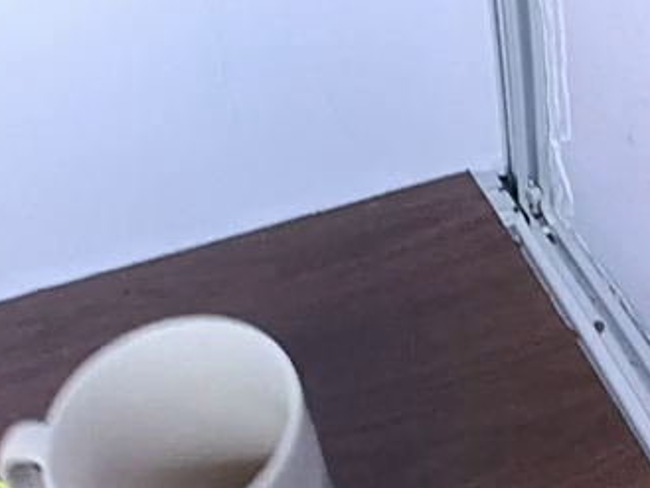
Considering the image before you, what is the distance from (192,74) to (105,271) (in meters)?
0.18

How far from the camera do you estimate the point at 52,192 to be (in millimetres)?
489

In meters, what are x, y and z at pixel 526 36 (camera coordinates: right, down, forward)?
(0.142, -0.147, 0.445)

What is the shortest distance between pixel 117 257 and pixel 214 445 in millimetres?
301

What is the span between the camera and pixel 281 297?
0.46 metres

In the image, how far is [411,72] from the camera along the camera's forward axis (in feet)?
1.56

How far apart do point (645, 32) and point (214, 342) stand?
0.865 feet

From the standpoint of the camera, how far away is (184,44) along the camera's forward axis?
1.456ft

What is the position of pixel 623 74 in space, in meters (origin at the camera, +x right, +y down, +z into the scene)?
(0.171, -0.097, 0.351)

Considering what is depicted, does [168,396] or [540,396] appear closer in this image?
[168,396]

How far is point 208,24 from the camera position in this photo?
43.8 centimetres

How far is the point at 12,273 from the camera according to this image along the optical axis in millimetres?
521

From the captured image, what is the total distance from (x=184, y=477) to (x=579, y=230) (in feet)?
1.15

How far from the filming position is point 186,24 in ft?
1.43

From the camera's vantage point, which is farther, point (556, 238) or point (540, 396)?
point (556, 238)

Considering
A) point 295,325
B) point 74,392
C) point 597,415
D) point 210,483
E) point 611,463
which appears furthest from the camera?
point 295,325

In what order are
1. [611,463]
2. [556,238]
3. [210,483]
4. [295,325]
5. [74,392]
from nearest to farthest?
[74,392], [210,483], [611,463], [295,325], [556,238]

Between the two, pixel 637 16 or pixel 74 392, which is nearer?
pixel 74 392

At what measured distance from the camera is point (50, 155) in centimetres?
47.4

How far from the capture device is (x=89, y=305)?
1.636ft

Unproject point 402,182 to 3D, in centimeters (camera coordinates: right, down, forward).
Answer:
(6.1, -4.8, 52.6)

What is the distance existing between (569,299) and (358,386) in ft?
0.48

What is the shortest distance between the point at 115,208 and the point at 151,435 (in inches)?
11.44
